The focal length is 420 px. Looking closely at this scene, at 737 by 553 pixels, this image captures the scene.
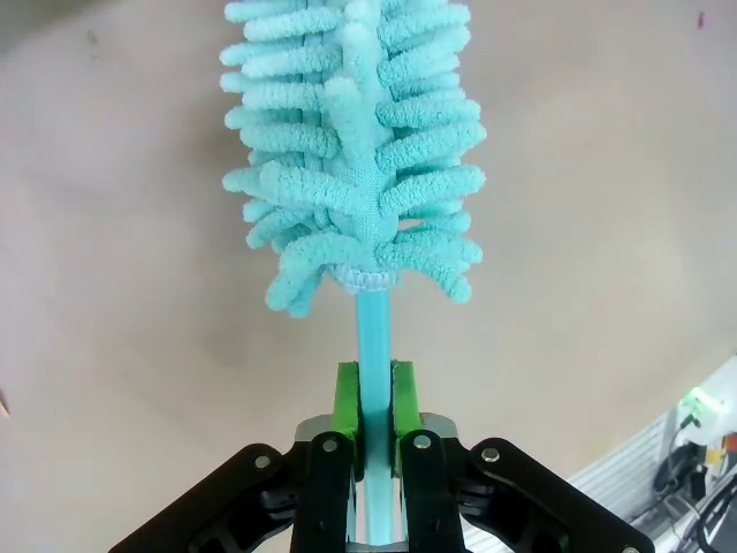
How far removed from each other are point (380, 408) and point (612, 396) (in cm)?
29.9

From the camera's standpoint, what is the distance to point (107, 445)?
0.219 m

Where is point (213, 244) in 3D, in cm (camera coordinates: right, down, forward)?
(-8.1, -2.0, 20.7)

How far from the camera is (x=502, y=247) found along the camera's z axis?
25.1cm

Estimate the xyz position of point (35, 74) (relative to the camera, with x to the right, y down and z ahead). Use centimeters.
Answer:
(-18.0, -11.2, 15.2)

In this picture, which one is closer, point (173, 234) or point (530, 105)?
point (173, 234)

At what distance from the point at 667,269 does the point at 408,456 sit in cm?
32.8

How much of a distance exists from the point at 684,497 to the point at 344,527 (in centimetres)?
101.9

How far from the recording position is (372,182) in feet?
0.349

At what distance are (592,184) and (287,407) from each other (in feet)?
0.822

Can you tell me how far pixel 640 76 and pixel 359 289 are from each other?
0.968ft

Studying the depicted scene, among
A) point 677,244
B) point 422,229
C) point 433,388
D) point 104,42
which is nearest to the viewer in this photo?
point 422,229

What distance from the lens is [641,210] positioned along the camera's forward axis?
0.277 m

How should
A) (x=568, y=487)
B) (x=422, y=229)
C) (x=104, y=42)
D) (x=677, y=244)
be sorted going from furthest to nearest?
1. (x=677, y=244)
2. (x=104, y=42)
3. (x=422, y=229)
4. (x=568, y=487)

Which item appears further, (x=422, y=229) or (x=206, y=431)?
(x=206, y=431)

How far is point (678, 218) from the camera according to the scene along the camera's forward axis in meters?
0.293

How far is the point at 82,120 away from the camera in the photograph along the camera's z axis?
6.66 inches

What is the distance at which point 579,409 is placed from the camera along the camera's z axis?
0.316 meters

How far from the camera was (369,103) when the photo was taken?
10.0cm

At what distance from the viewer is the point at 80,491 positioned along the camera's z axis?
221mm

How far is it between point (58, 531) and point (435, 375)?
1.073ft

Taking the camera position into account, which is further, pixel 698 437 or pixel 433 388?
pixel 698 437

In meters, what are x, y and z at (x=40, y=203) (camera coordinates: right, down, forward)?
(-0.177, -0.043, 0.173)
